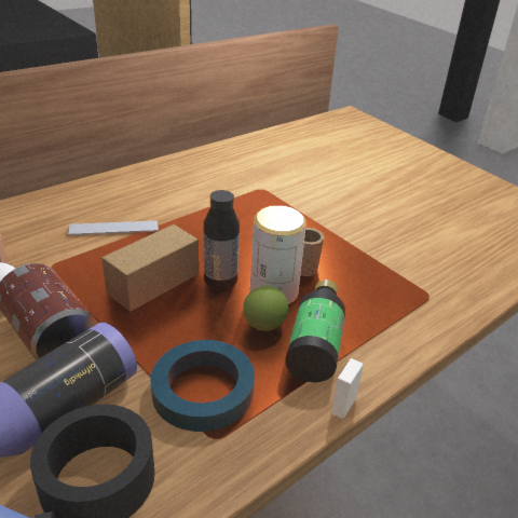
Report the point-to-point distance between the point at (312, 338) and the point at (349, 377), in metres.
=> 0.065 m
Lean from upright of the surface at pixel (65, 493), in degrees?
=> 89°
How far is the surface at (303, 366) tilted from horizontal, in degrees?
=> 90°
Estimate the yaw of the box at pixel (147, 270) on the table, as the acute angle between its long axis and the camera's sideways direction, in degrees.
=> 46°
